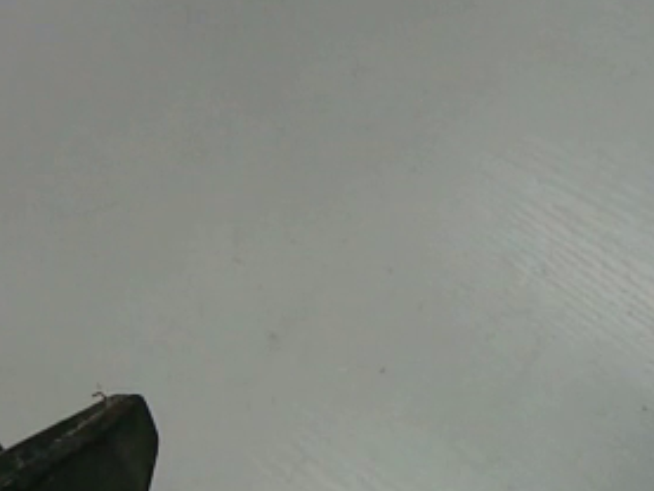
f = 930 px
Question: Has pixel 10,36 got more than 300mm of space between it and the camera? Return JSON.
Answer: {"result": true}

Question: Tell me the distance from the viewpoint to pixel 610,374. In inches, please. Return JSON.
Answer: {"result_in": 11.4}

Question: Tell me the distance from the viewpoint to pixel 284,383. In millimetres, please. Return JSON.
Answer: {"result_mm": 344}

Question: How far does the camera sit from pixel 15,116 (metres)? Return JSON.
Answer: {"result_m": 0.455}

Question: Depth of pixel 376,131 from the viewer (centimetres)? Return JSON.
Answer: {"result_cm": 35.9}

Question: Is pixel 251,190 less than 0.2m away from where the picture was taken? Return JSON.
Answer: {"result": false}

